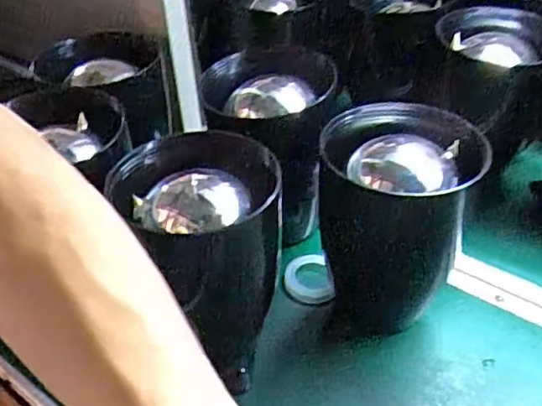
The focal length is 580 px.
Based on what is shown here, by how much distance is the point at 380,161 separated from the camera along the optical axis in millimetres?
478

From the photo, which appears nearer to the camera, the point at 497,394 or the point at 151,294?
the point at 151,294

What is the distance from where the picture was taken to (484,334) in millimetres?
537

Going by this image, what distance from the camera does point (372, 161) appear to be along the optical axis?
479 millimetres

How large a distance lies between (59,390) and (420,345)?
1.229 ft

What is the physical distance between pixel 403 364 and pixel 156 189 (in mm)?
268

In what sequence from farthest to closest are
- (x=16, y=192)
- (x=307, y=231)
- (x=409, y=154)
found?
1. (x=307, y=231)
2. (x=409, y=154)
3. (x=16, y=192)

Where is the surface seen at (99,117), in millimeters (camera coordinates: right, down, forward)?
(-175, -88, 592)

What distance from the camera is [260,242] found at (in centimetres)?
43.7

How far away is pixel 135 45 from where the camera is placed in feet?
2.18

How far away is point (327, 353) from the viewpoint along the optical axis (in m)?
0.54

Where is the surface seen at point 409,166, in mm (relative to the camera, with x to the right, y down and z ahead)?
(112, -30, 473)

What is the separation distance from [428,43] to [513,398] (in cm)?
38.9

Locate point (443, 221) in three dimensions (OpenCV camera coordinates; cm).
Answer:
(13.6, 1.5, 45.7)

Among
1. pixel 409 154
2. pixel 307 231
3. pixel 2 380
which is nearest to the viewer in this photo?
pixel 409 154

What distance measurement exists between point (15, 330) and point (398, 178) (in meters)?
0.33

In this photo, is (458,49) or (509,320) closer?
(509,320)

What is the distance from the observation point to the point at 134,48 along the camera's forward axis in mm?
672

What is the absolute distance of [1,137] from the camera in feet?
0.80

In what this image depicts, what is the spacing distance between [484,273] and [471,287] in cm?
2.3

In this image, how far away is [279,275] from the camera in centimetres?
60.3

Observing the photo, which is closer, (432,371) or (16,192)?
(16,192)

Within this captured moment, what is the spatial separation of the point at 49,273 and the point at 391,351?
0.39 metres
